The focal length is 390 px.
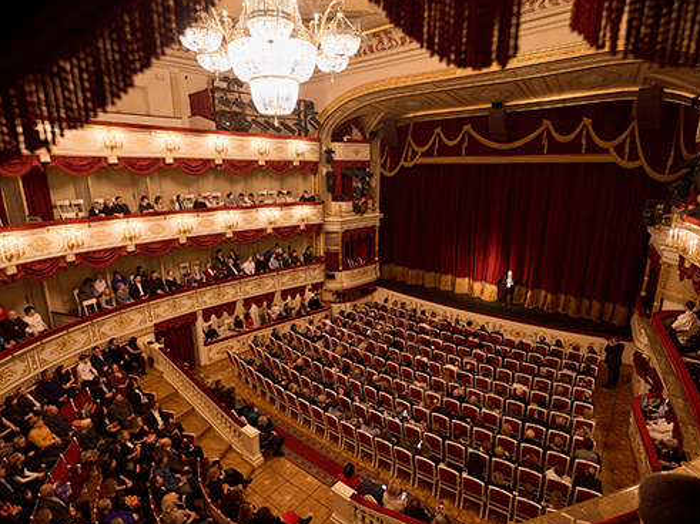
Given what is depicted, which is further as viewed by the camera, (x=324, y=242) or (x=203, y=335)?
(x=324, y=242)

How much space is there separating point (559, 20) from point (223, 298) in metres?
11.3

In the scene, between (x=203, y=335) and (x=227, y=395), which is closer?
(x=227, y=395)

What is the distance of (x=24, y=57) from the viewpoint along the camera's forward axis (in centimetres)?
93

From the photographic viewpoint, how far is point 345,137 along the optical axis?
15753mm

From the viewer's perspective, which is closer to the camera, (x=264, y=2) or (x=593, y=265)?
(x=264, y=2)

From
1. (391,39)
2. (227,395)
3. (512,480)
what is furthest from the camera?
(391,39)

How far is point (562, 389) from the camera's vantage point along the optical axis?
834 centimetres

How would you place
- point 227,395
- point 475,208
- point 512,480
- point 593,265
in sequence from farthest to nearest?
point 475,208 → point 593,265 → point 227,395 → point 512,480

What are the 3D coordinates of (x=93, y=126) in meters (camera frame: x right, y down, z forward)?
(-6.27, -3.32, 9.30)

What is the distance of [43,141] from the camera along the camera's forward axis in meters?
1.12

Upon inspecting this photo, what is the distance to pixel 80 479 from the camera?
598 centimetres

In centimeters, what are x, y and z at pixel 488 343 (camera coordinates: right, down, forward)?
(372, 222, 1061)

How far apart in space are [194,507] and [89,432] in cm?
254

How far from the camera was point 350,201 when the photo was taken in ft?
50.3

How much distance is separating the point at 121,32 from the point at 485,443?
7.00 meters

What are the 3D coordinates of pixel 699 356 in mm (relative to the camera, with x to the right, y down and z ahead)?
(5956, 1625, 6838)

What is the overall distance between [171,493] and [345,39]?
20.9 feet

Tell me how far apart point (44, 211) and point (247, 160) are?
19.2 feet

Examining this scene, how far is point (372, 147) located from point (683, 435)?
13.7m

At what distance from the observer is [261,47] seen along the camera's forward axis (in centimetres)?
438

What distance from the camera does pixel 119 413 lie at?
6.96 meters

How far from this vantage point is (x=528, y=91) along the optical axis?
11.2 meters
